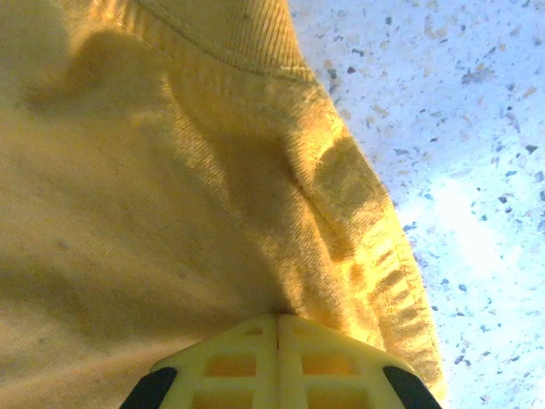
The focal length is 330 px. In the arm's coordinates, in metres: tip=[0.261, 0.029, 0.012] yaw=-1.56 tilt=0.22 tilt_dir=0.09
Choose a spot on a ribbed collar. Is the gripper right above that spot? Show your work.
Ribbed collar: at (247, 34)
Going straight down, the gripper lands at: (278, 327)
Gap right in the picture ~ -0.006 m
Gap up in the picture ~ 0.076 m
Picture right, in the arm's axes = (cos(yaw), sin(yaw)) = (cos(-1.56), sin(-1.56)) = (0.011, -1.000)
Picture up, in the arm's axes = (-sin(yaw), cos(yaw)) = (1.000, 0.011)
Move = gap right * picture right + gap up * picture up = -0.006 * (0.011, -1.000) + 0.076 * (1.000, 0.011) = (0.076, 0.007) m
Target = tip + move = (0.261, 0.029) + (0.076, 0.007) = (0.337, 0.036) m
Length of the move = sqrt(0.076**2 + 0.007**2) = 0.076 m
Lined up (within 0.02 m)? 0.076 >= 0.02, so no
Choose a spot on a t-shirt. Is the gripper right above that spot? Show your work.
T-shirt: at (170, 196)
Going straight down, the gripper lands at: (278, 327)
Gap right in the picture ~ -0.027 m
Gap up in the picture ~ 0.038 m
Picture right, in the arm's axes = (cos(yaw), sin(yaw)) = (cos(-1.56), sin(-1.56)) = (0.011, -1.000)
Picture up, in the arm's axes = (-sin(yaw), cos(yaw)) = (1.000, 0.011)
Move = gap right * picture right + gap up * picture up = -0.027 * (0.011, -1.000) + 0.038 * (1.000, 0.011) = (0.038, 0.027) m
Target = tip + move = (0.261, 0.029) + (0.038, 0.027) = (0.299, 0.056) m
Length of the move = sqrt(0.038**2 + 0.027**2) = 0.047 m
Lined up (within 0.02 m)? 0.047 >= 0.02, so no
